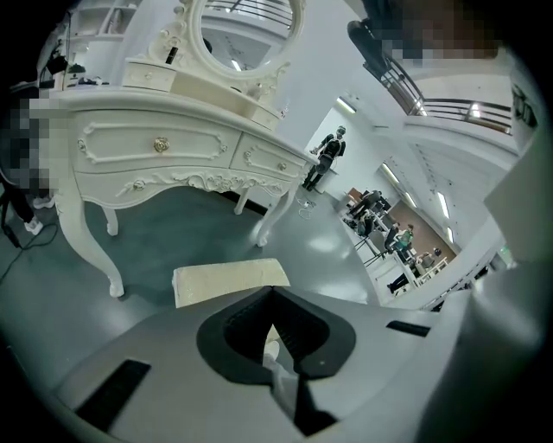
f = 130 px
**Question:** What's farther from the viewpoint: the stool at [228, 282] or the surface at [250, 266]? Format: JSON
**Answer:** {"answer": "surface at [250, 266]"}

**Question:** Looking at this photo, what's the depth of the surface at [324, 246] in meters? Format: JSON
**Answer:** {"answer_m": 1.627}

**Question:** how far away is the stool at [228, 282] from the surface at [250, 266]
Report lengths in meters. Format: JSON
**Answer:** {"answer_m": 0.092}

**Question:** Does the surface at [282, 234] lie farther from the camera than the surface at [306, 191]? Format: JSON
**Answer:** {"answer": false}

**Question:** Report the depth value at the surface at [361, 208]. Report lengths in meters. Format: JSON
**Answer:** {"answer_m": 4.095}

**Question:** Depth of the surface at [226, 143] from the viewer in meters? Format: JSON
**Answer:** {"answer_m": 0.312}

